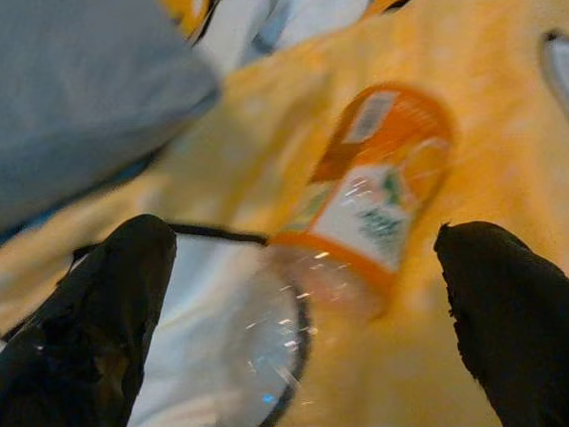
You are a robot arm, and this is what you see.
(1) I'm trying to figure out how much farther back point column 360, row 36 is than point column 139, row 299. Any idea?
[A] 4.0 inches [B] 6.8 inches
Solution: B
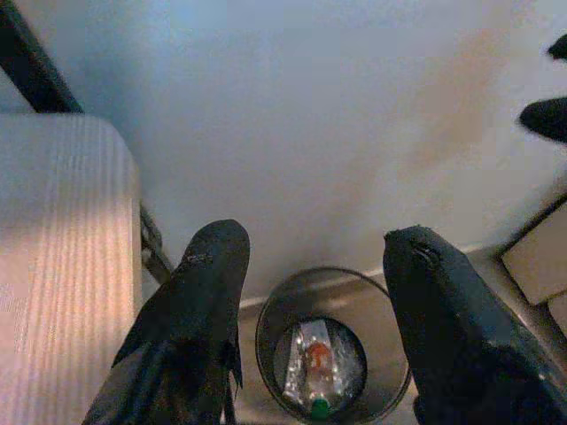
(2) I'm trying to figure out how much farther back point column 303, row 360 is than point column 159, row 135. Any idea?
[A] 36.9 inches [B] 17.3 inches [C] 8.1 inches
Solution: B
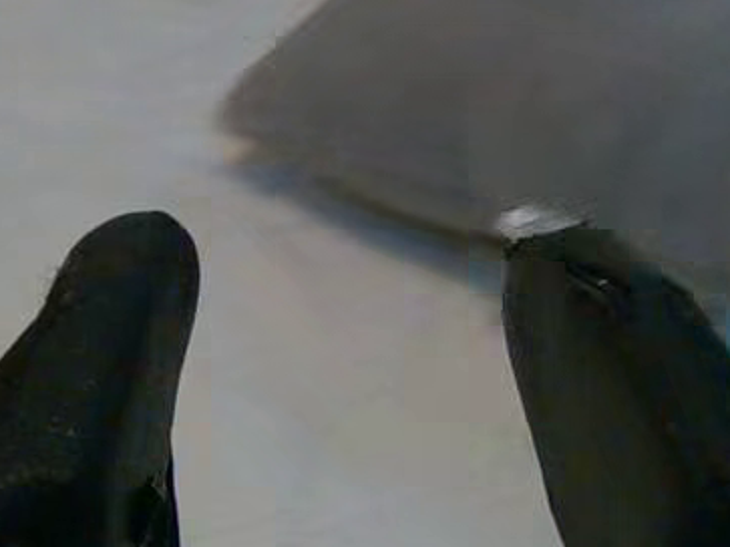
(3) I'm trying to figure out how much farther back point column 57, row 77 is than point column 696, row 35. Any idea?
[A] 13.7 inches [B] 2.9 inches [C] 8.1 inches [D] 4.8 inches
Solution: C
